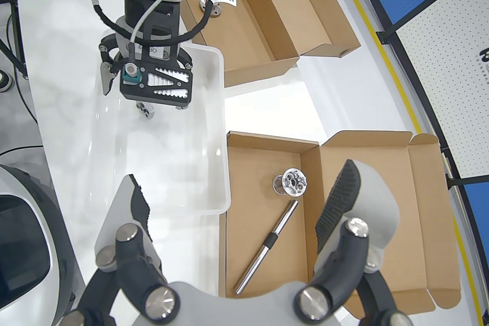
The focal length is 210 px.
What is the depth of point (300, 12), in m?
0.568
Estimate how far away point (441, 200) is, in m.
0.410
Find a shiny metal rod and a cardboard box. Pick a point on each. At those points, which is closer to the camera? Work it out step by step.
Shiny metal rod: pixel (293, 204), depth ≈ 45.1 cm
Cardboard box: pixel (287, 13), depth ≈ 53.5 cm
Depths: 45.1 < 53.5
Closer to the camera: shiny metal rod
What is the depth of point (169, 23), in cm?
20.6
